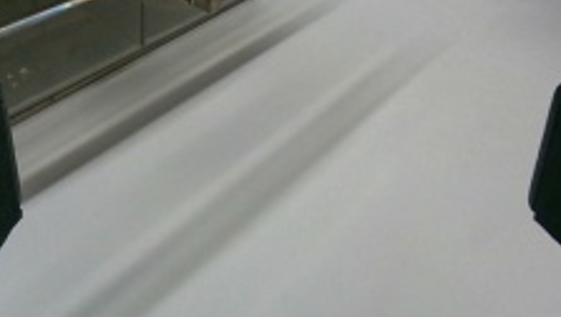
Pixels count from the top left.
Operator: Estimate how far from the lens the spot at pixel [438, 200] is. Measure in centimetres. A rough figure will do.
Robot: The spot at pixel [438, 200] sits about 25 cm away.
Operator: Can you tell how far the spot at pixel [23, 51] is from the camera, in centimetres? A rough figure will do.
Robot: Roughly 14 cm.
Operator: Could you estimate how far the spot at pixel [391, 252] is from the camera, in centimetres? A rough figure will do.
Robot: The depth is 22 cm.
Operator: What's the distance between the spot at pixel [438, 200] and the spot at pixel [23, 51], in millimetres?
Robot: Somewhere around 180 mm.
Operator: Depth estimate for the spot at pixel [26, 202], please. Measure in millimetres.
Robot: About 219 mm.
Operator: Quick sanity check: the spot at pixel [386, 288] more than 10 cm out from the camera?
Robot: yep
